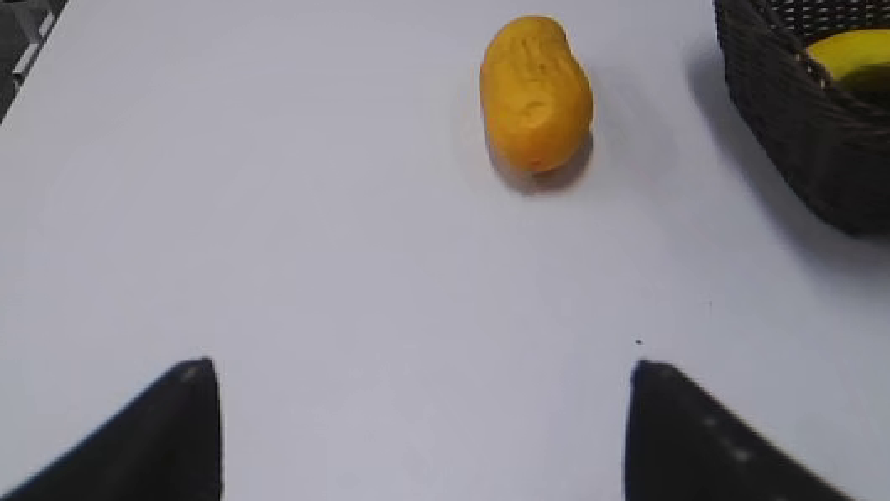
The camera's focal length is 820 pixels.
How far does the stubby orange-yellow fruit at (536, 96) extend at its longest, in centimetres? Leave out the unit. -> 10.2
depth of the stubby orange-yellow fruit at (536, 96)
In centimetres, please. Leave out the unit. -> 45.0
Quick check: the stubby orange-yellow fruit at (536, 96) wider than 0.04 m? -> yes
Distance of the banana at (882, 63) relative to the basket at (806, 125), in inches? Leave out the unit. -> 3.8
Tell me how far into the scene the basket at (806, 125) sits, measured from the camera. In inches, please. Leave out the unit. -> 15.6
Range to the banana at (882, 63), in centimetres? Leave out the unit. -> 45.2
